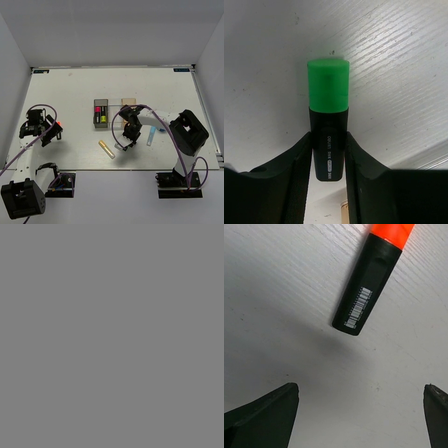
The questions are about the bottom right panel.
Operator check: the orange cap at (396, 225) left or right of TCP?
Right
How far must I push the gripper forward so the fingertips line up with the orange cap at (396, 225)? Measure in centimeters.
~9.8 centimetres
